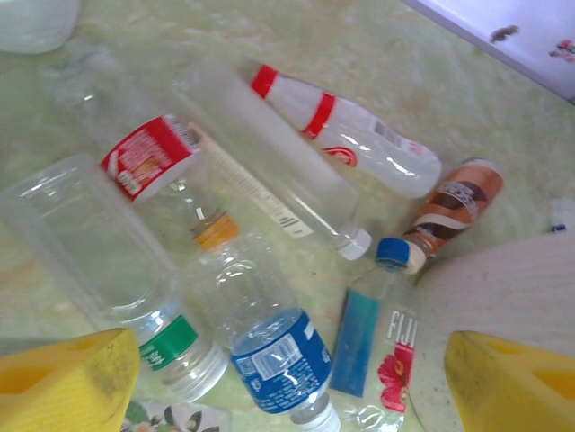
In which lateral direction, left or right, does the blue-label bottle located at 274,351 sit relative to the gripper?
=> left
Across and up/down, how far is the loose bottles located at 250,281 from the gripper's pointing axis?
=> left: 2.8 centimeters, then down: 7.9 centimeters
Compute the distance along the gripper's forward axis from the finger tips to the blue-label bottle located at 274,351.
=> approx. 8.8 centimeters
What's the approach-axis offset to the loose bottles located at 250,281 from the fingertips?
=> approx. 11.3 centimeters
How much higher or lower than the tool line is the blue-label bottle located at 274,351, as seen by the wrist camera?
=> down: 11.6 centimeters
